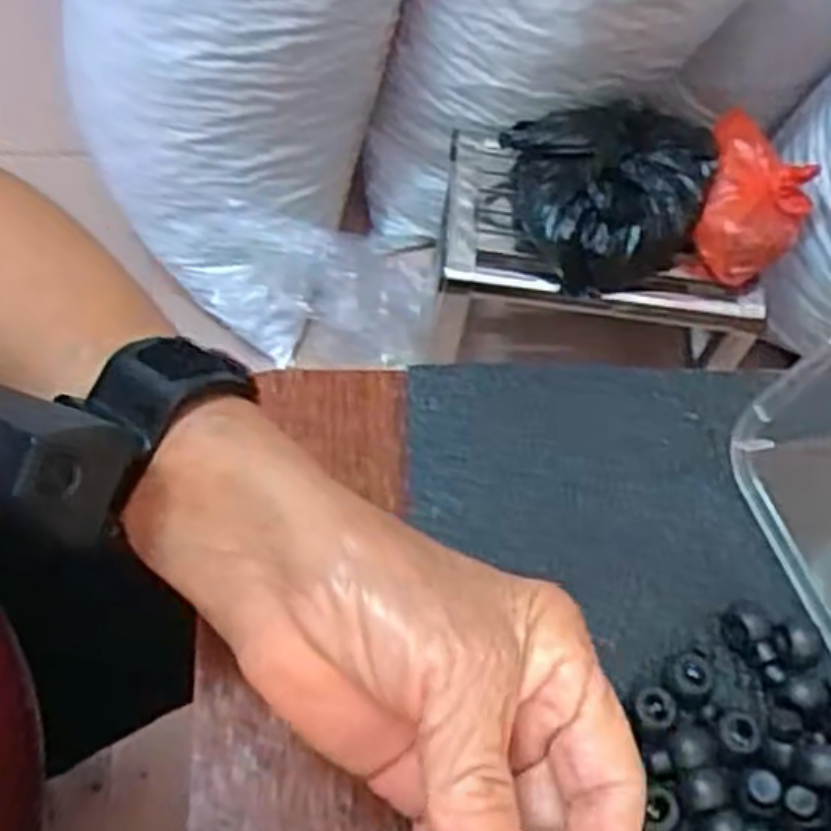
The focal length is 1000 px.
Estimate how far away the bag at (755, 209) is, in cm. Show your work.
Opposite edges: (751, 117), (720, 285)
True size: about 15.7 cm
Apparent size = sqrt((751 - 720)^2 + (285 - 117)^2) = 171 px
Depth = focal length * true size / apparent size = 1000 * 15.7 / 171 = 91.8 cm
